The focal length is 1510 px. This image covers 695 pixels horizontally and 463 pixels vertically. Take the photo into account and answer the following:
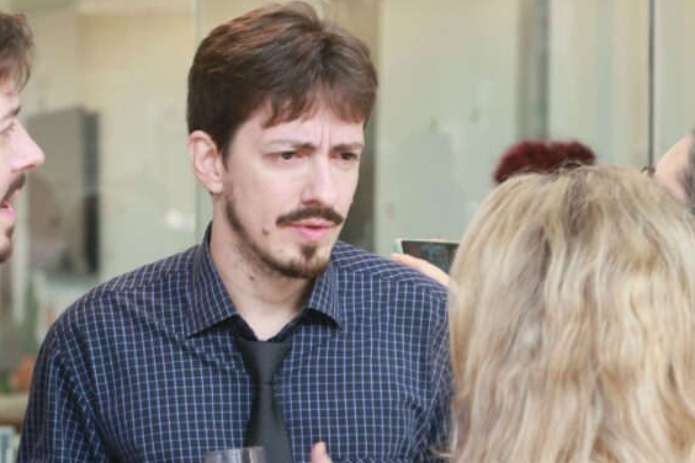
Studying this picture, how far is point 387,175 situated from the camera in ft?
20.6

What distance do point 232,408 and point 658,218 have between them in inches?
37.7

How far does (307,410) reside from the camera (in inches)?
94.9

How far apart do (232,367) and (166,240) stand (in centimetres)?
381

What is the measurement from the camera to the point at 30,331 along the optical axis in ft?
20.5

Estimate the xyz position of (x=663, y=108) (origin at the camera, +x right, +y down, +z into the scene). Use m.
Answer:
(1.32, -0.51, 6.46)

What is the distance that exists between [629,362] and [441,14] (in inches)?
197

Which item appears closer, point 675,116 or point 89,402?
point 89,402

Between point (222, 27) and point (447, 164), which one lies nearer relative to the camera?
point (222, 27)

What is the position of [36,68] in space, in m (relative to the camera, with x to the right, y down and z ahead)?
(-1.31, -0.69, 6.33)

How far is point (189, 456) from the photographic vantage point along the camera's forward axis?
236 cm

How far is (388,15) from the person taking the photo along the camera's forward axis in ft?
21.0

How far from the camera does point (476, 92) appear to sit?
6480 millimetres

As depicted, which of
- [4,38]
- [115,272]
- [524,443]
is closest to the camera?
[524,443]

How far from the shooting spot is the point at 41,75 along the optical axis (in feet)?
20.8

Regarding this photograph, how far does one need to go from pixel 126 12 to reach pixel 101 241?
0.96 metres

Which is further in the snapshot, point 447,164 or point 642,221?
point 447,164

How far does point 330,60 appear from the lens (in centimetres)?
244

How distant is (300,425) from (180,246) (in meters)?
3.81

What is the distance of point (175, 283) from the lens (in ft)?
8.26

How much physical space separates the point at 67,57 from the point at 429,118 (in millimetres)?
1549

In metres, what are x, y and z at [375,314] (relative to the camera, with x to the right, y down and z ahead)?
(0.05, 0.14, 2.52)

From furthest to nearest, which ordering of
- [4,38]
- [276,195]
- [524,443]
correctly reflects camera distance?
[276,195], [4,38], [524,443]
